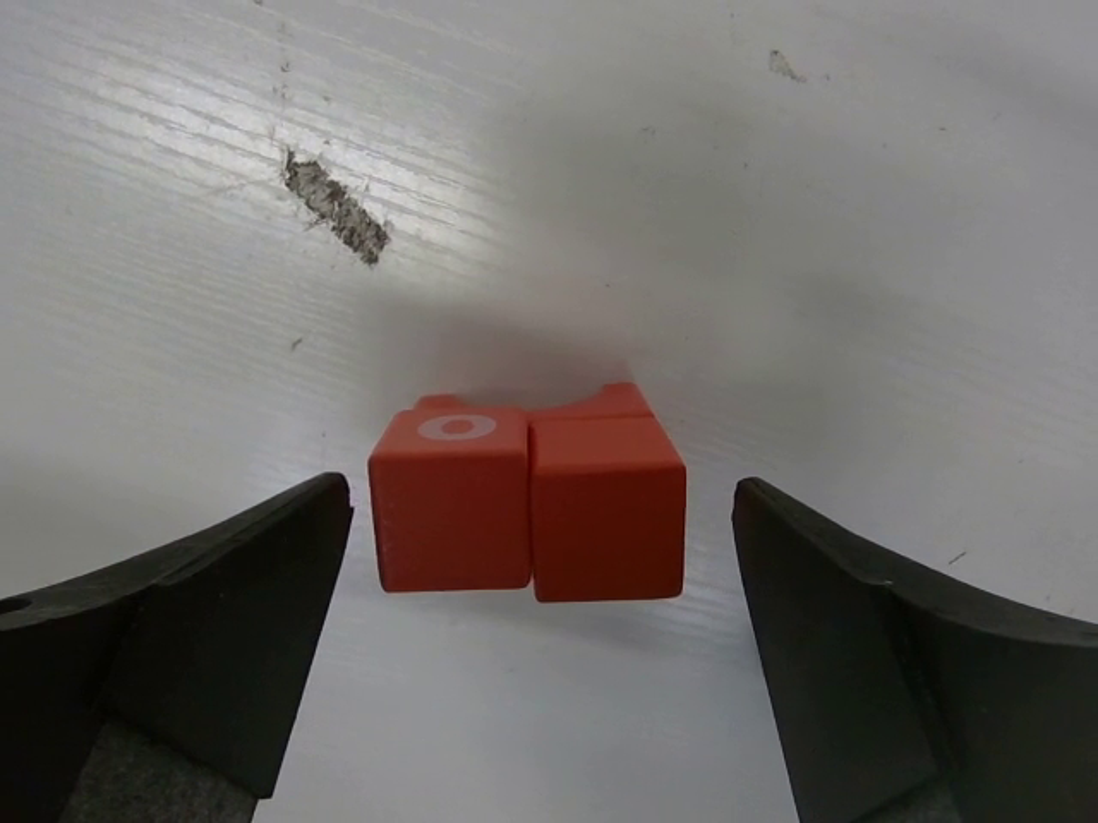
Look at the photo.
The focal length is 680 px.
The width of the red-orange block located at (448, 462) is 3.0 centimeters.
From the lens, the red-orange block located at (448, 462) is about 12.8 centimeters away.
